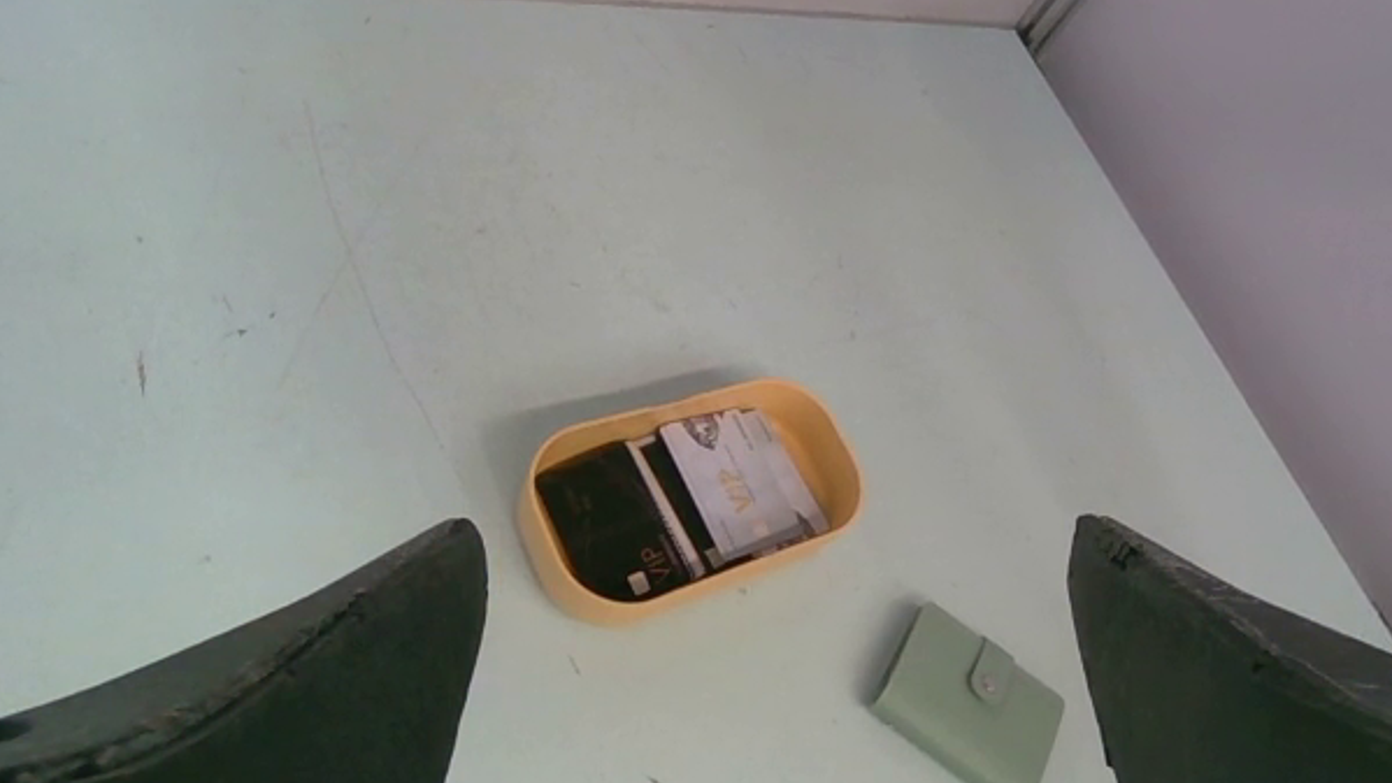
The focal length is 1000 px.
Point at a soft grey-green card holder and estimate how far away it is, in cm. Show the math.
Pixel: (963, 702)
Opposite edges: (898, 652), (1047, 762)
Size in pixels = √((1047 - 898)² + (762 - 652)²) = 185 px
Real size ≈ 10.7 cm
Distance = focal length × real size / size in pixels = 1000 × 10.7 / 185 = 57.8 cm
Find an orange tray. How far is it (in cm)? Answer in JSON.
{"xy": [798, 414], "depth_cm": 60.1}
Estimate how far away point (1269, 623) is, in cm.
9.9
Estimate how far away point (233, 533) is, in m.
0.461
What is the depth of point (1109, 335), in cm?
81.3
